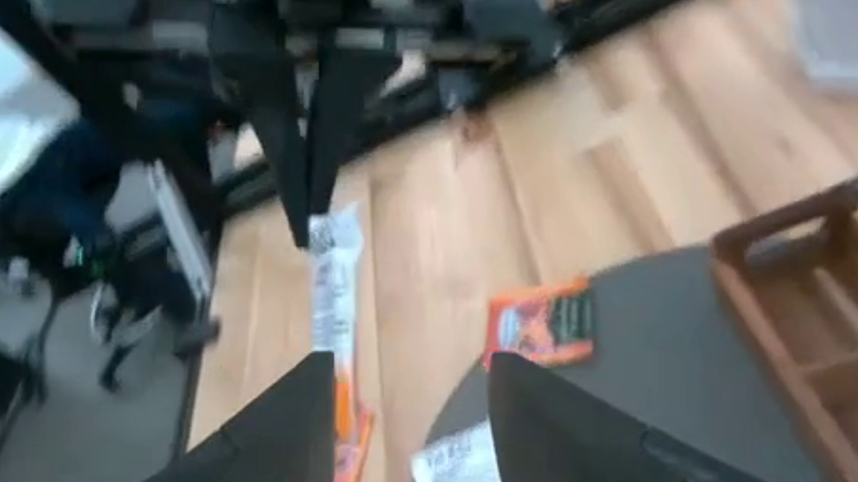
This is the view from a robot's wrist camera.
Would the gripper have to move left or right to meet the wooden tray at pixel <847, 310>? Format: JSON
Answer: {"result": "right"}
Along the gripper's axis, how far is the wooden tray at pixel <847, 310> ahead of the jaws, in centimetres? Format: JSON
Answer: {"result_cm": 20.8}
